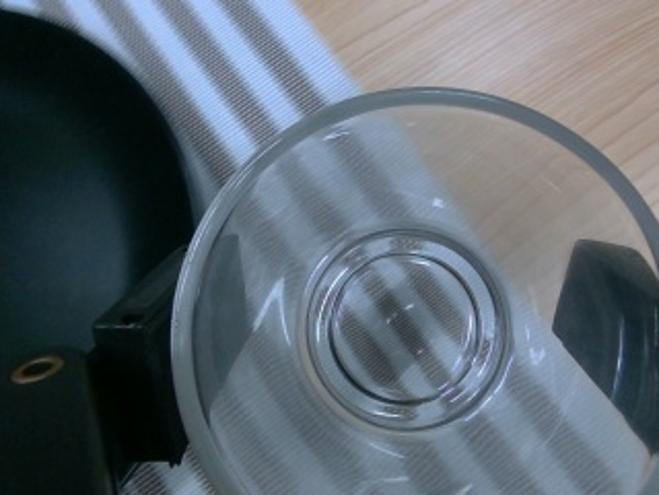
In the real scene, the spot at pixel 460,27 and the spot at pixel 149,405 are separated by 18.4 centimetres, point to point.
Measured from the camera, the spot at pixel 347,27 is 19.2 centimetres away.
The real-world distance between the spot at pixel 347,27 and the spot at pixel 130,95 is approximately 9.2 centimetres.
The spot at pixel 33,27 and the spot at pixel 468,238 are 18.3 centimetres apart.
The camera sees the spot at pixel 460,27 at a depth of 18.5 centimetres.
Of the spot at pixel 468,238 and the spot at pixel 33,27, the one nearer the lens is the spot at pixel 468,238.
Measured from the camera, the spot at pixel 608,29 is 17.6 centimetres away.
